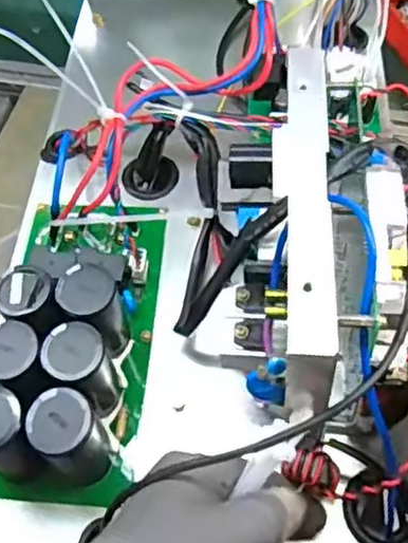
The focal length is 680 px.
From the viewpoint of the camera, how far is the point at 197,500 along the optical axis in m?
0.309

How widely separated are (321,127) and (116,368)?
0.190m

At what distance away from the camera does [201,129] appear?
46.1 centimetres

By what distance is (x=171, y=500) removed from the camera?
309mm

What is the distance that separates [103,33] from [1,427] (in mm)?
447

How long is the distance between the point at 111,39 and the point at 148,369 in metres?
0.384

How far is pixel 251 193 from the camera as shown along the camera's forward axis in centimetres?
40.2

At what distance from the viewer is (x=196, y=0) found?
0.644 m

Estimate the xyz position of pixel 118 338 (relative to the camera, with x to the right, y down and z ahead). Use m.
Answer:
(-0.053, 0.040, 0.431)

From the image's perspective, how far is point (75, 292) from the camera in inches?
15.30

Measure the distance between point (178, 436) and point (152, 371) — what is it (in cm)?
4.3

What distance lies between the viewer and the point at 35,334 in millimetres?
377

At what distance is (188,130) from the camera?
0.460 m

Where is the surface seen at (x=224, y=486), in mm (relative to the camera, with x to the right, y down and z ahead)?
(9, 97, 334)

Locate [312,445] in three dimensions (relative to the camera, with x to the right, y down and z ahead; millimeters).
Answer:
(54, 87, 368)

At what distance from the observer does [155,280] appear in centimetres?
46.2
